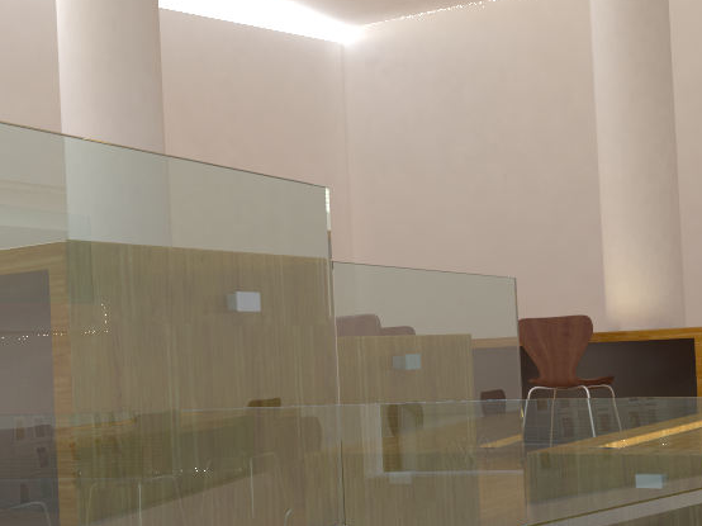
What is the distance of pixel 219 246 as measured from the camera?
2190 mm

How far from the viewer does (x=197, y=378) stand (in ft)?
6.86

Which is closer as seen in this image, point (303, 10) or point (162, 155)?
point (162, 155)

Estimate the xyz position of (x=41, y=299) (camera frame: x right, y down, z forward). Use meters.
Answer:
(-0.49, 0.06, 1.77)

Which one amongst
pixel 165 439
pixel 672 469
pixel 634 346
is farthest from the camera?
pixel 634 346

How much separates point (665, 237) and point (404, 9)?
3.56 m

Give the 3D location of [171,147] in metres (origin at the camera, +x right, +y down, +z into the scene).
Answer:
(-1.20, -0.77, 7.61)

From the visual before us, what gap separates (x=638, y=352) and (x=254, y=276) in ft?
13.5

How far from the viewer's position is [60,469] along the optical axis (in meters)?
1.77

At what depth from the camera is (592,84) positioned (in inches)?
320

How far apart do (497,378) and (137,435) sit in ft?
5.21

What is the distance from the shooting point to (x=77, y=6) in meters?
4.71

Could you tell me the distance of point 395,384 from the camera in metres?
2.76

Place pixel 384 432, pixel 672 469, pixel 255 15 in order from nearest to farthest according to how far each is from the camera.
pixel 384 432 < pixel 672 469 < pixel 255 15

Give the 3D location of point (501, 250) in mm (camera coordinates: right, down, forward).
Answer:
(1133, -93, 8486)

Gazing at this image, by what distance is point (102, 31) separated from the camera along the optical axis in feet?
15.4

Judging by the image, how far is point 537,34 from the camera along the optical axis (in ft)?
27.5

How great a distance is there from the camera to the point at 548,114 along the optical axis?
831cm

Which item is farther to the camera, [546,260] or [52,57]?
[546,260]

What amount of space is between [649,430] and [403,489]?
2.74ft

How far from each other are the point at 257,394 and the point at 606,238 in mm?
4301

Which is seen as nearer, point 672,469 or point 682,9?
point 672,469

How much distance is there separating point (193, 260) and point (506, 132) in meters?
6.63
